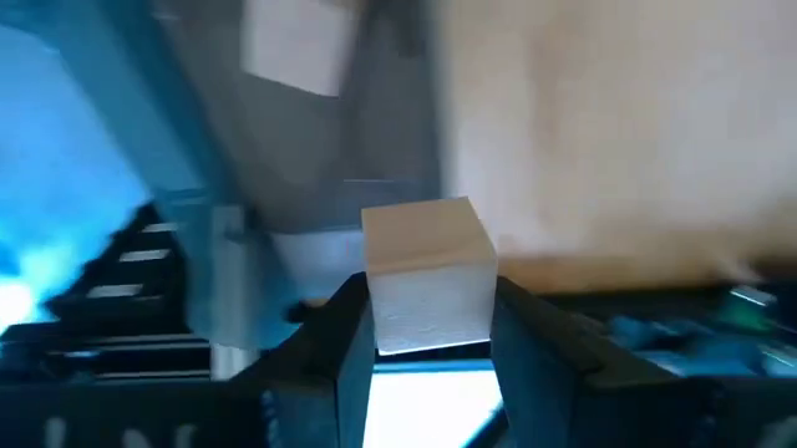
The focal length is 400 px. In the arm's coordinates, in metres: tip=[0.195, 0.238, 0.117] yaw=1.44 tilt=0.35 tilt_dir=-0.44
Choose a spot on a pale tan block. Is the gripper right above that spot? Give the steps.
Pale tan block: at (425, 276)
Spot straight below the gripper: (435, 288)
Error right in the picture ≈ -0.003 m
Error up in the picture ≈ 0.016 m
Picture right, in the arm's axes = (cos(yaw), sin(yaw)) = (cos(1.44), sin(1.44)) = (0.130, 0.991)
Picture up, in the arm's axes = (-sin(yaw), cos(yaw)) = (-0.991, 0.130)
Move = error right * picture right + error up * picture up = -0.003 * (0.130, 0.991) + 0.016 * (-0.991, 0.130) = (-0.016, -0.001) m
New position = tip + move = (0.195, 0.238) + (-0.016, -0.001) = (0.179, 0.237) m
Distance to move = sqrt((-0.016)^2 + (-0.001)^2) = 0.016 m
Lined up (within 0.02 m)? 0.016 < 0.02, so yes
